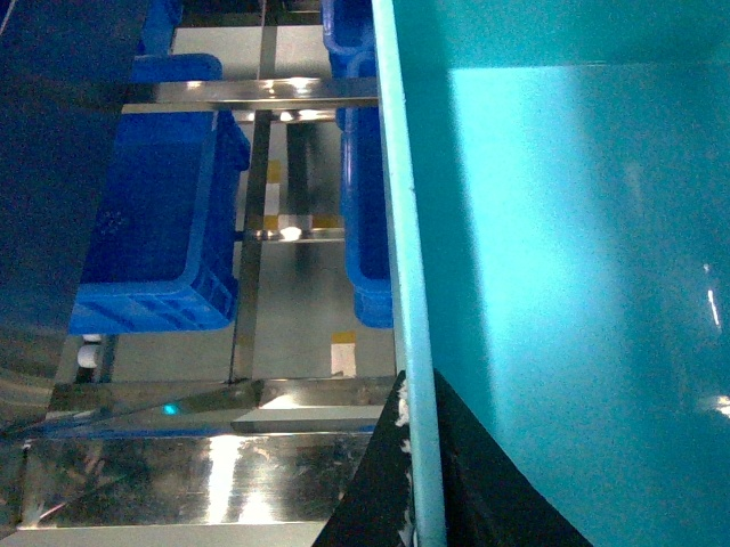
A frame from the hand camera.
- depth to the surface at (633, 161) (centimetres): 18.9
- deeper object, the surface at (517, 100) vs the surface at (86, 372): surface at (86, 372)
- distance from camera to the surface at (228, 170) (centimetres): 59.6
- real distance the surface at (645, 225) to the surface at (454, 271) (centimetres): 8.1
